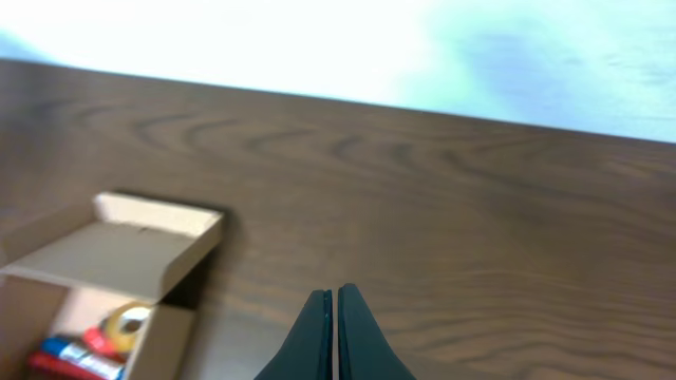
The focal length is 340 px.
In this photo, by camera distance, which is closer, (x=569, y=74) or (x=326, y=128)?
(x=569, y=74)

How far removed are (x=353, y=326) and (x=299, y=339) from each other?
1.1 centimetres

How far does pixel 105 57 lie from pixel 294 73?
332 mm

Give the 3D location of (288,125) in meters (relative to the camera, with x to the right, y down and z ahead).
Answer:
(-0.074, -0.101, 0.548)

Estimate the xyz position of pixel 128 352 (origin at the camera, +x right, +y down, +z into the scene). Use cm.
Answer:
(-24.3, 19.3, 39.9)

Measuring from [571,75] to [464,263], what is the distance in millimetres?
268

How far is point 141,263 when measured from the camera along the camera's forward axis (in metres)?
0.413

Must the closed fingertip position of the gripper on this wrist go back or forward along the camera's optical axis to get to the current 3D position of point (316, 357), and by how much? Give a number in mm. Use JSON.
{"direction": "back", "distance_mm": 36}

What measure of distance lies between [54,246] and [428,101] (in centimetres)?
54.1

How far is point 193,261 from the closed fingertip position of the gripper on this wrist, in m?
0.366

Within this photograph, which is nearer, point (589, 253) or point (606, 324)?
point (606, 324)

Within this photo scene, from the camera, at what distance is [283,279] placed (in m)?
0.453

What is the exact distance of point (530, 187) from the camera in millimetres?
481

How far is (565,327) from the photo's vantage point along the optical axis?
40.8 centimetres

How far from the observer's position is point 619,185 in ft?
1.552

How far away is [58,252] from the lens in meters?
0.412

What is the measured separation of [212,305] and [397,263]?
24.8cm

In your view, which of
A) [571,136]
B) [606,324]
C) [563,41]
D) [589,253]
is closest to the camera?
[563,41]

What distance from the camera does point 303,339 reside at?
64 mm

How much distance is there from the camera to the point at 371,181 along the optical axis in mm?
501

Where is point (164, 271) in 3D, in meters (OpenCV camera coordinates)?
(-0.177, 0.086, 0.353)

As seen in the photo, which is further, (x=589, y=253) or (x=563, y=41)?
(x=589, y=253)

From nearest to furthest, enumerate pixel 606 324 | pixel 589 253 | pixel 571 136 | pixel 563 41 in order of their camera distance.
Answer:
pixel 563 41, pixel 606 324, pixel 589 253, pixel 571 136

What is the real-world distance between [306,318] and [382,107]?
509mm

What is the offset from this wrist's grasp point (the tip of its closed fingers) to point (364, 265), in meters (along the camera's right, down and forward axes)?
(0.040, 0.067, 0.359)

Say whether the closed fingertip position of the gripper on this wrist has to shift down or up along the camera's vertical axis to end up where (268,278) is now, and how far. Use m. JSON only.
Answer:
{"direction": "down", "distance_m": 0.084}

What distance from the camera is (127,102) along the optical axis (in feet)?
1.931
